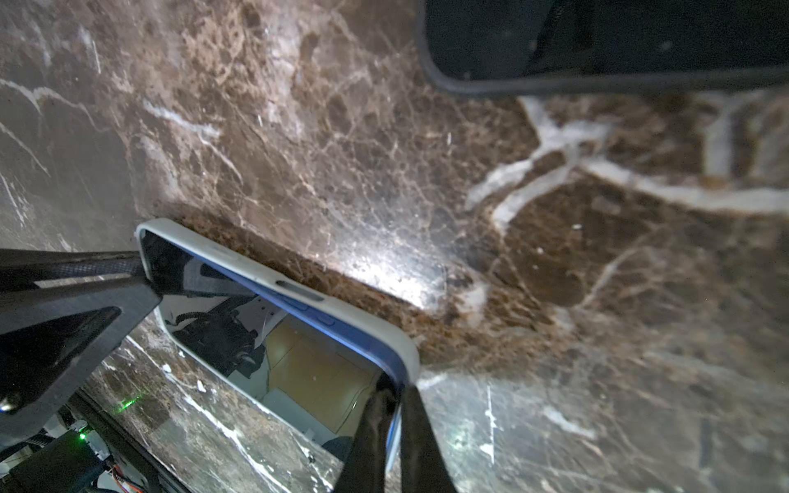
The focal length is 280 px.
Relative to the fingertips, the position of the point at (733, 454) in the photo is lower.
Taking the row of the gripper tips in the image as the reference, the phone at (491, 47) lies above it.
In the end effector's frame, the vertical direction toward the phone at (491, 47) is up.
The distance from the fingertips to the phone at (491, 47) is 9.9 cm.
